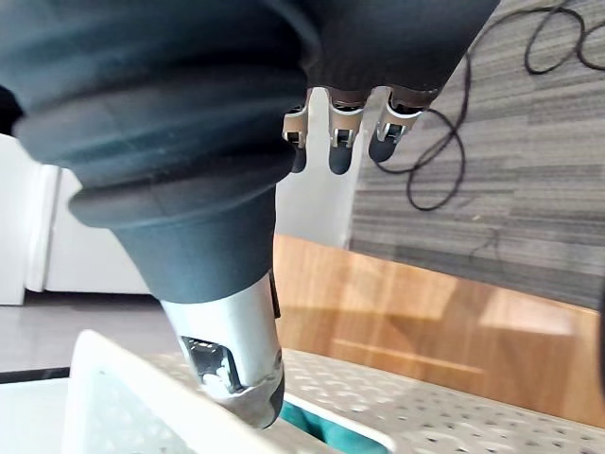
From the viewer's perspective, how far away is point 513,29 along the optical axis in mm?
540

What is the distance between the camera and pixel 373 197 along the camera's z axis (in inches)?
28.66

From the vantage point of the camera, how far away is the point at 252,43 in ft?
0.138

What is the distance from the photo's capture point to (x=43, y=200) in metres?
0.352

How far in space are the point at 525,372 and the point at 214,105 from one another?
170mm

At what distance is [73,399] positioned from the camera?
0.156 m

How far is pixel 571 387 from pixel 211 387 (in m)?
0.153

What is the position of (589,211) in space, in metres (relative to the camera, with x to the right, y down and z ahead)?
(0.446, -0.041, 0.431)

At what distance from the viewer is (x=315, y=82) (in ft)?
0.283

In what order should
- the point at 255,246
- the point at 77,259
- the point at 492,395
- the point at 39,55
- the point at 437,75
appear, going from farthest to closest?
the point at 77,259, the point at 492,395, the point at 437,75, the point at 255,246, the point at 39,55

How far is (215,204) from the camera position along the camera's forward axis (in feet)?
0.151

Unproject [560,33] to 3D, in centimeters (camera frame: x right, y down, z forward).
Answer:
(45.8, -35.5, 48.3)

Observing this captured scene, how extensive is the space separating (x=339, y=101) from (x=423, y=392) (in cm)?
14.6

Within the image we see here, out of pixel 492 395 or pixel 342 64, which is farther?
pixel 492 395

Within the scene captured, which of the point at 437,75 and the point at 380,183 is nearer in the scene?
the point at 437,75

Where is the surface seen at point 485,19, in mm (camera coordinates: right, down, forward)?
(44, -51, 66)

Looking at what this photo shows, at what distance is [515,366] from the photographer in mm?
135

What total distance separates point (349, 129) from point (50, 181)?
0.386m

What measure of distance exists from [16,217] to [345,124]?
0.402 meters

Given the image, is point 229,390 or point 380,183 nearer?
point 229,390

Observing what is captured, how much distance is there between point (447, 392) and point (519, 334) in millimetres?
45

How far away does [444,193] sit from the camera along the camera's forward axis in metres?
0.597

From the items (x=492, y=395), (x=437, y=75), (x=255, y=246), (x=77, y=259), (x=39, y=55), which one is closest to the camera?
(x=39, y=55)
